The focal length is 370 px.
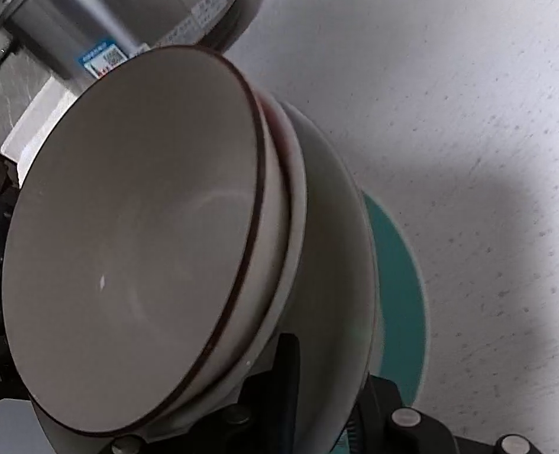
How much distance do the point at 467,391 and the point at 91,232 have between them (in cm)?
20.2

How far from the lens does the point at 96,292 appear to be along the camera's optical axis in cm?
14.9

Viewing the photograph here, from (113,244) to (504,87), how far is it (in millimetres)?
264

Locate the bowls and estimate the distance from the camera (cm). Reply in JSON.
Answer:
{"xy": [127, 271], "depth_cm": 15.4}

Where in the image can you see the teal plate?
(402,283)

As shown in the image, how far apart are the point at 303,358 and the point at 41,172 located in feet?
0.466

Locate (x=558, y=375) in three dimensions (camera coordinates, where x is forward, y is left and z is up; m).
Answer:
(0.136, -0.144, -0.075)

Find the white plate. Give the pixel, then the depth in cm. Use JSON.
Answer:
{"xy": [346, 259], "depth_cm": 10.4}

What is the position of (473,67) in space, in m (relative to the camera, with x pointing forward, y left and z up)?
(0.225, -0.141, 0.124)

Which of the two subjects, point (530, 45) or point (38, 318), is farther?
point (530, 45)

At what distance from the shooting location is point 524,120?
195mm

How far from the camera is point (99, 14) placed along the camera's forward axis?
0.819 ft

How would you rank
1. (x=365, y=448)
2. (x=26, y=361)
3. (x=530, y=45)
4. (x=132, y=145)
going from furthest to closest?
(x=530, y=45)
(x=132, y=145)
(x=26, y=361)
(x=365, y=448)

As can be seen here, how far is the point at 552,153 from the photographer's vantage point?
17.9cm

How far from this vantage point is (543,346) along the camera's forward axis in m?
0.145

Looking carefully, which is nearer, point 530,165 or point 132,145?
point 132,145

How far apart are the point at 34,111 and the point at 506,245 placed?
1.964ft

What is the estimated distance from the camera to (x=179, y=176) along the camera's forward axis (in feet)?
0.484

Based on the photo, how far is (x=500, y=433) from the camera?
138 mm

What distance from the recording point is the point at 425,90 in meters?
0.234
